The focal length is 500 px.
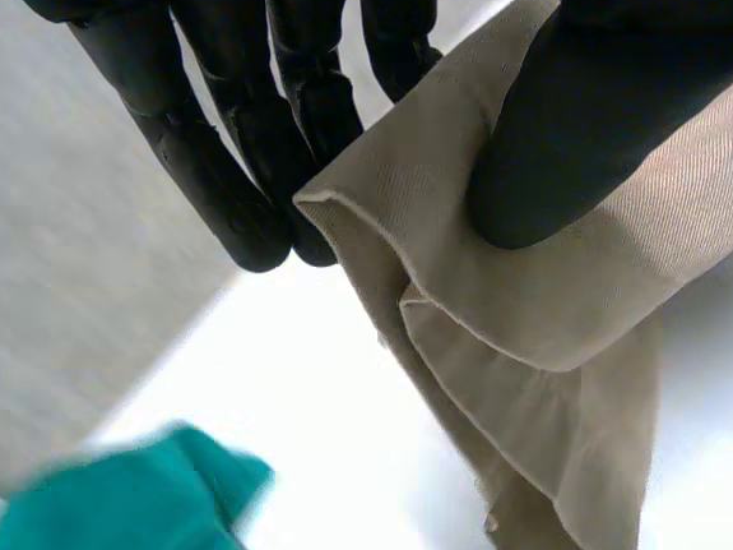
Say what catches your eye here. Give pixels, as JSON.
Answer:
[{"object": "beige cloth", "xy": [570, 343]}]

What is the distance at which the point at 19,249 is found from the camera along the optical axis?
60.9 cm

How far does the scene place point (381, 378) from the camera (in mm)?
432

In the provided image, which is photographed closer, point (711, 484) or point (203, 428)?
point (711, 484)

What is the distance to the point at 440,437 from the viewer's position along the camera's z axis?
35.7 cm

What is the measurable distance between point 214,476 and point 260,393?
0.102 meters

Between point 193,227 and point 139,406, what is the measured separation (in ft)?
0.844

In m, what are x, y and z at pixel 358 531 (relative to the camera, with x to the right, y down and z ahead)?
(-0.005, 0.178, 0.347)

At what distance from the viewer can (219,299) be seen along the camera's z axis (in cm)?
75.0

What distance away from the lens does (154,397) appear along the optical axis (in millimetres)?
681

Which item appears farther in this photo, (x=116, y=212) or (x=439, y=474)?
(x=116, y=212)

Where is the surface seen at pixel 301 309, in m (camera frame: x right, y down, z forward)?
(-0.077, 0.041, 0.595)

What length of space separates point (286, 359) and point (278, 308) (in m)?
0.104

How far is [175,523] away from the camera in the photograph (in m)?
0.379

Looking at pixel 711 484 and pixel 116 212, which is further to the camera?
pixel 116 212

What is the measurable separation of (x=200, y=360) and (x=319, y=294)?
0.661ft

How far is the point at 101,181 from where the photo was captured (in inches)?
25.08

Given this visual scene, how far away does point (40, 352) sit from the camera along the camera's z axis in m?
0.646
